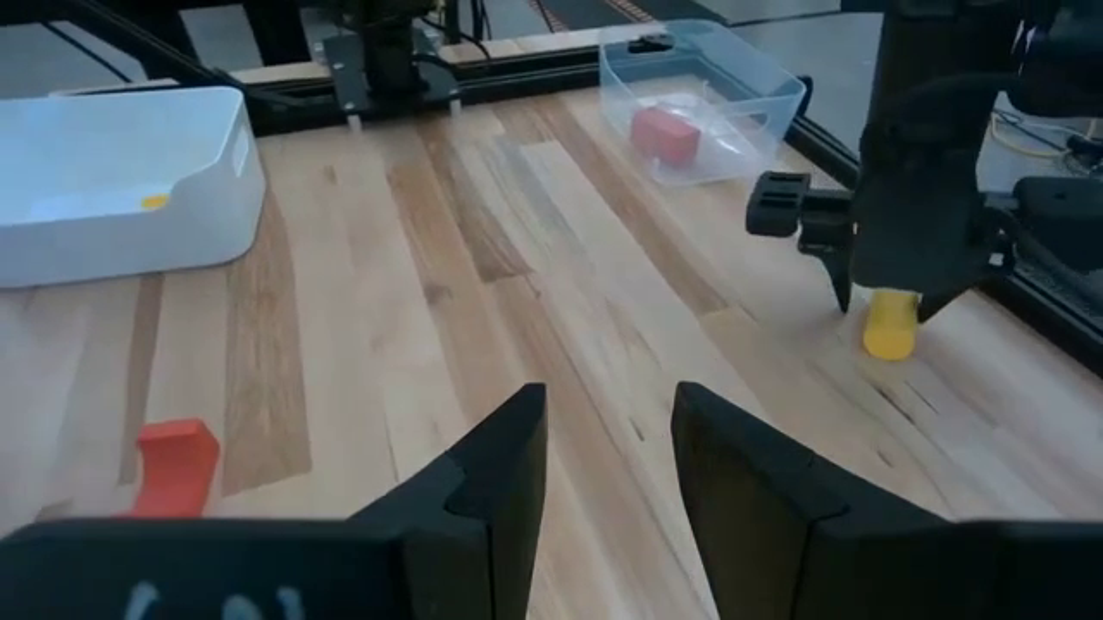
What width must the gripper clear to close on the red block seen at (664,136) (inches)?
Close to 1.5 inches.
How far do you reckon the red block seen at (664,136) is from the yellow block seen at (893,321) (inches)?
Around 9.5 inches, point to point.
